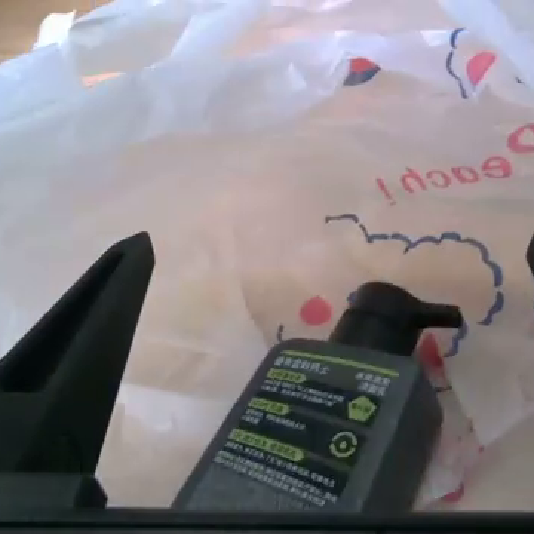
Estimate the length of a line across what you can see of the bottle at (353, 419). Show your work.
Real span ≈ 6.3 cm
Endpoints: (249, 384), (432, 447)
Span in pixels = sqrt((432 - 249)^2 + (447 - 384)^2) = 194 px
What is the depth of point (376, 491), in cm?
12.9
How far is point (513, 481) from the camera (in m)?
0.15
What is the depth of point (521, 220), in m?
0.21
